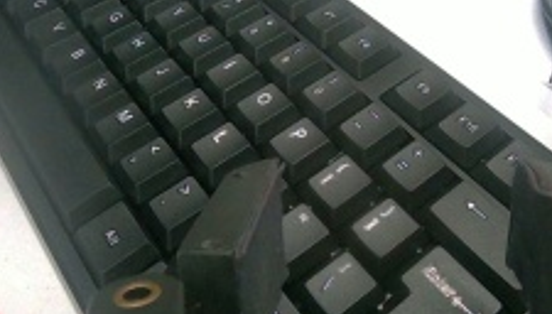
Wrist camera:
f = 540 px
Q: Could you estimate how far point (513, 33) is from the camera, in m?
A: About 0.205 meters.
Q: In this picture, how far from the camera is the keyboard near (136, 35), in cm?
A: 19.8 centimeters, roughly.
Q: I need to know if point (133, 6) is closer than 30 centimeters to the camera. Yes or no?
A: yes
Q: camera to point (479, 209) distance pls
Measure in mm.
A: Maybe 135 millimeters.
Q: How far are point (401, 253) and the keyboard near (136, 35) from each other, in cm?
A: 12.4 centimeters or so.
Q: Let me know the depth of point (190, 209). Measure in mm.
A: It's 150 millimeters away.
